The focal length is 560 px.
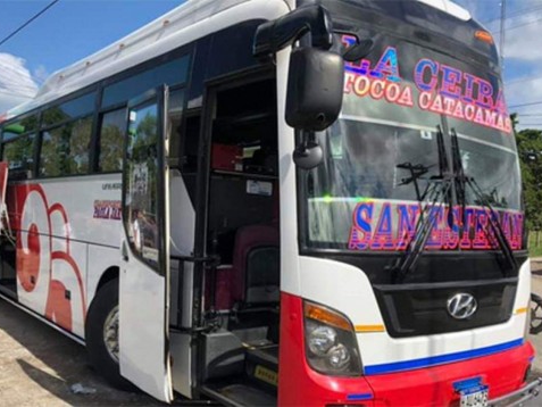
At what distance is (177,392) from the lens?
446 cm

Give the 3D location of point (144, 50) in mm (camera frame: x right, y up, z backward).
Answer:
(-1218, 1475, -5364)

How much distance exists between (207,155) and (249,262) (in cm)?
98

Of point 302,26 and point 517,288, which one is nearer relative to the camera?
point 302,26

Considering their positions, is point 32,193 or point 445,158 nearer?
point 445,158

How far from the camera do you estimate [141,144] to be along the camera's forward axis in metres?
4.56

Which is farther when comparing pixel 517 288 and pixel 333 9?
pixel 517 288

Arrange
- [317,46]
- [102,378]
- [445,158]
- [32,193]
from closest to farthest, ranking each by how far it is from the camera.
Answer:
[317,46] < [445,158] < [102,378] < [32,193]

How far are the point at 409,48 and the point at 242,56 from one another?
1.16 m

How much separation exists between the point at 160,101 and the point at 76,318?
311 cm

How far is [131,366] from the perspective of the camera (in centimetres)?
459

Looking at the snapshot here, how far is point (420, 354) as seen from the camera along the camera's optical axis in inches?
138

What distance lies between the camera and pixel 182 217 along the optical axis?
4.42 metres

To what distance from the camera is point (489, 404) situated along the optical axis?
371 cm

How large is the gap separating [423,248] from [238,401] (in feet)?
5.27

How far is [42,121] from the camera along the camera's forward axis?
24.6 feet

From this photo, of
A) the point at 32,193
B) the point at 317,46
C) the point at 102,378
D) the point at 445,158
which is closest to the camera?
the point at 317,46

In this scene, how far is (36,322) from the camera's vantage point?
8.49m

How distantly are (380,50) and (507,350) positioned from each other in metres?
2.34

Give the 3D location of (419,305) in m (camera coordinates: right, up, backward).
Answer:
(0.93, -0.64, -3.52)

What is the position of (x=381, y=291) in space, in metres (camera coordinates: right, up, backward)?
(0.66, -0.53, -3.38)

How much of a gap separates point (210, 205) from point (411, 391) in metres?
2.10

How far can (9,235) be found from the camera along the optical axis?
331 inches
